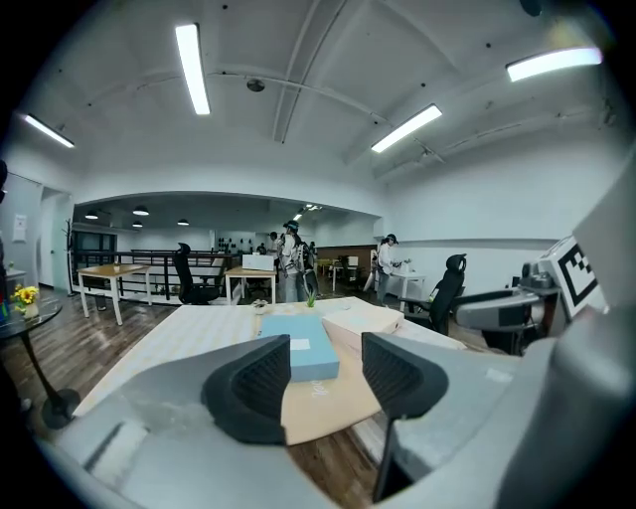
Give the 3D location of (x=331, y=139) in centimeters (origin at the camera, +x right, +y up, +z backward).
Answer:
(16.5, 244.9, -259.4)

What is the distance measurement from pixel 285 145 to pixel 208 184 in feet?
5.56

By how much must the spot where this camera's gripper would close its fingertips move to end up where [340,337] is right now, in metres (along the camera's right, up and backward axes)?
(0.058, -0.249, -0.429)

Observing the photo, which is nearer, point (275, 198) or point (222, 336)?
point (222, 336)

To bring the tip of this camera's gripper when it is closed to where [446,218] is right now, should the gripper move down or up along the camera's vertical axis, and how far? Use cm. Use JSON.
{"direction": "up", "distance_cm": 80.5}

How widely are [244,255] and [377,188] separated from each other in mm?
3404

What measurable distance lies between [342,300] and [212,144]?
349.9cm

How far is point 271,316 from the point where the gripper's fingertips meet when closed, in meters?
0.57

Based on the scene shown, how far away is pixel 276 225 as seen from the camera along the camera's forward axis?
577.6 centimetres

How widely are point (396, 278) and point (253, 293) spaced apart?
353.4cm

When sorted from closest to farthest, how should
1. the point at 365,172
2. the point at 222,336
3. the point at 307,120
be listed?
the point at 222,336 < the point at 307,120 < the point at 365,172

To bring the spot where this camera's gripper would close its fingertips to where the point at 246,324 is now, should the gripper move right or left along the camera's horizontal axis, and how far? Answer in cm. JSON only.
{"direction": "left", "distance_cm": 36.1}

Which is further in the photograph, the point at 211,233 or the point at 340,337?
the point at 211,233

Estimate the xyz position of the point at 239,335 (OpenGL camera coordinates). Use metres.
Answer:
(-0.336, -0.308, -0.523)

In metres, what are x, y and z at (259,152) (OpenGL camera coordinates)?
(-1.235, 2.080, -2.438)

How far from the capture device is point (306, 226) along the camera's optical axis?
6.22 meters

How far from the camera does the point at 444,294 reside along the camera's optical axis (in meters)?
1.08

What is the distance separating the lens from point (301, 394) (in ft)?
0.96

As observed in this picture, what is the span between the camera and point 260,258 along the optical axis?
2367 millimetres

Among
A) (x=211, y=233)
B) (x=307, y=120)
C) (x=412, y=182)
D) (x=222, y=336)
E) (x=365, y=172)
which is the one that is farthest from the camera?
(x=211, y=233)

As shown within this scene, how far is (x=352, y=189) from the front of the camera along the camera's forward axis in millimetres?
3246

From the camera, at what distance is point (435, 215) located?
243.5 cm

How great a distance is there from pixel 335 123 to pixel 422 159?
5.830 ft

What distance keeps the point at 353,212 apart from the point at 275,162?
2.03 m

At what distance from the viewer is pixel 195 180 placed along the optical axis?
80.42 inches

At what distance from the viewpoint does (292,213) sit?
594.5cm
